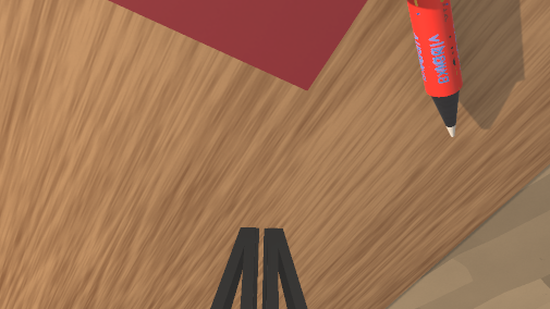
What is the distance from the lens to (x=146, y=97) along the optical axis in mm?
189

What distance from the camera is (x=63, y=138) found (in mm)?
200

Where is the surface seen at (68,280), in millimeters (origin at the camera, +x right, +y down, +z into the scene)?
(-102, 62, 253)

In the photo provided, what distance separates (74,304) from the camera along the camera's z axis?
0.265m

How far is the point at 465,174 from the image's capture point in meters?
0.216

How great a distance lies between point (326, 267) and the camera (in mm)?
251

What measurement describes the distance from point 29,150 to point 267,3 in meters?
0.138

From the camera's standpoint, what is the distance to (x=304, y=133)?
0.201 metres

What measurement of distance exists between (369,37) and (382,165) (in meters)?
0.058

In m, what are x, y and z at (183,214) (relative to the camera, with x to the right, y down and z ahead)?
(-0.040, 0.026, 0.227)

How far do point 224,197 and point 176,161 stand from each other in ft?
0.088

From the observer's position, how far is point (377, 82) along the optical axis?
18.8 cm

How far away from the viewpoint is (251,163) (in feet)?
0.689

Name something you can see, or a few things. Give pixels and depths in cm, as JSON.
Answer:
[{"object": "marker", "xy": [435, 37], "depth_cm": 16.4}]
